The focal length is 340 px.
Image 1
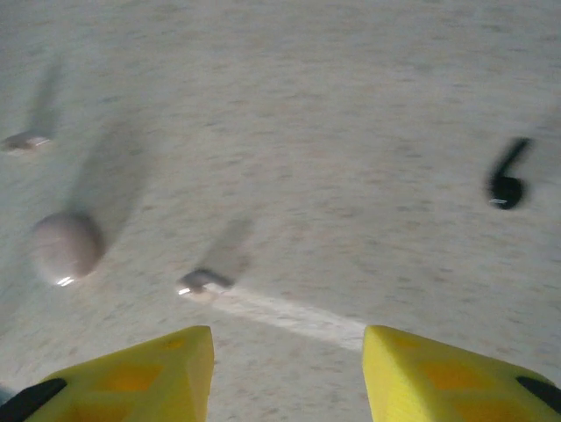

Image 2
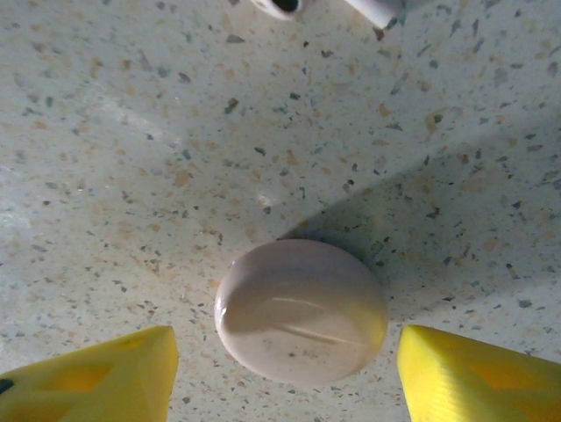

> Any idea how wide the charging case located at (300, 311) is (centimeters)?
4.7 cm
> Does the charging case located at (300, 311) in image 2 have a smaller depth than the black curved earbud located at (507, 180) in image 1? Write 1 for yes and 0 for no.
1
